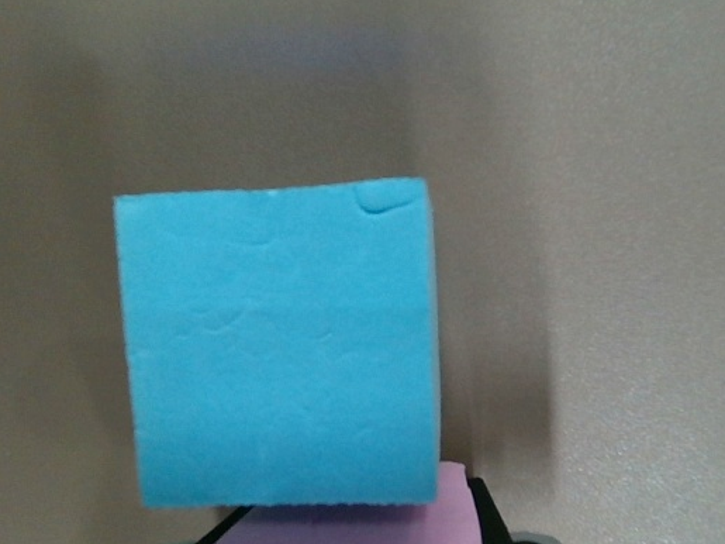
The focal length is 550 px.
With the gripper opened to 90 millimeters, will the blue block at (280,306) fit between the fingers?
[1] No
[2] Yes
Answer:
2
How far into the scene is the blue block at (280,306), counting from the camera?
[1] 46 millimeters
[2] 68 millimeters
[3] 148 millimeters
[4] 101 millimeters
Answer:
4
